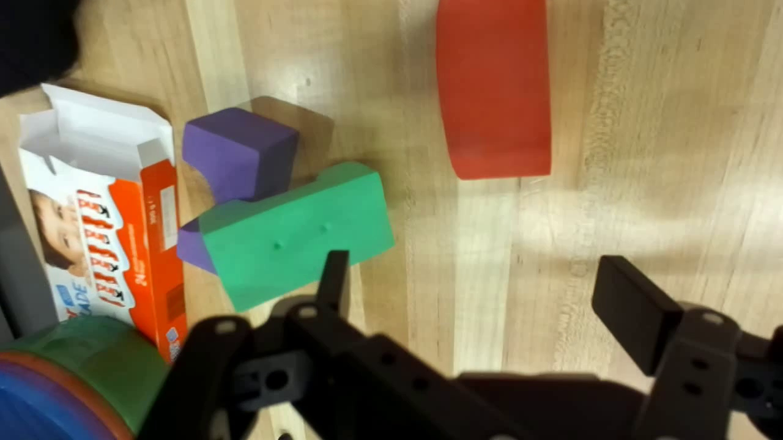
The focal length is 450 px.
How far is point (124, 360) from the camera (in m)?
0.26
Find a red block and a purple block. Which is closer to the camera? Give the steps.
Red block: at (495, 91), depth ~ 15.2 cm
Purple block: at (238, 150), depth ~ 19.4 cm
Depths: 15.2 < 19.4
Closer: red block
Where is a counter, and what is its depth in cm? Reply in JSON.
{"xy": [483, 274], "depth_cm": 22.7}
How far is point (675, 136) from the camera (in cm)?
17.8
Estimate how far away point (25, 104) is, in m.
0.27
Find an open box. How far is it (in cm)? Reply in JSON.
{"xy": [116, 225], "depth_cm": 24.8}
